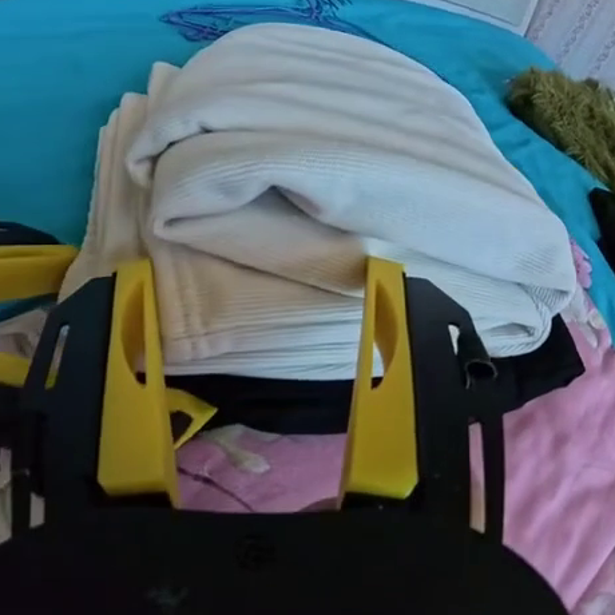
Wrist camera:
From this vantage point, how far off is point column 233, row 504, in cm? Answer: Depth: 16.4 centimeters.
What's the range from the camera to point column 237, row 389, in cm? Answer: Roughly 16.2 centimeters.
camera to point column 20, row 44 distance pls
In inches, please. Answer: Its depth is about 10.4 inches.
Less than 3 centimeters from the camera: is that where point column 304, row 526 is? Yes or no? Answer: No
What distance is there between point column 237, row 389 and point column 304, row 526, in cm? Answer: That's roughly 11.4 centimeters.
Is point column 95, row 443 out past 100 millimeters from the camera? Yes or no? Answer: No
